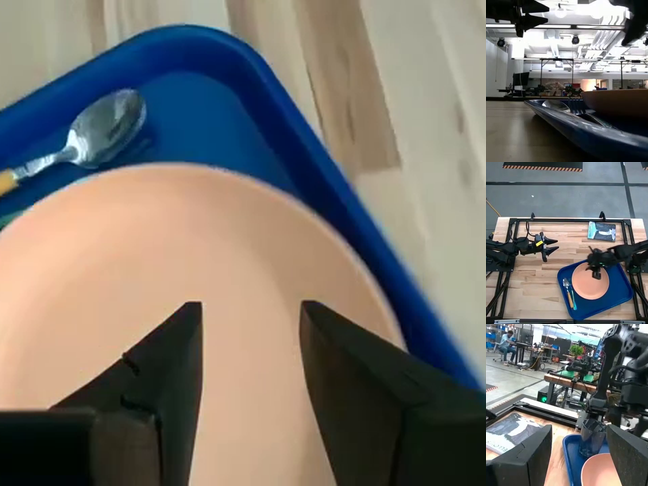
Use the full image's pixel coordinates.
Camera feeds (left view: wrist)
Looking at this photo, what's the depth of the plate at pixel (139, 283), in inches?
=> 10.1in.
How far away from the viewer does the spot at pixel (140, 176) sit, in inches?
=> 9.4in.
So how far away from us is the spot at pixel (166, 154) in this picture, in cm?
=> 28.0cm.
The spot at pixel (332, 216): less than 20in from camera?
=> Yes.
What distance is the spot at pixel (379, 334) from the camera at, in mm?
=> 226mm.
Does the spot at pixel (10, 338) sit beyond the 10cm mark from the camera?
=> Yes.
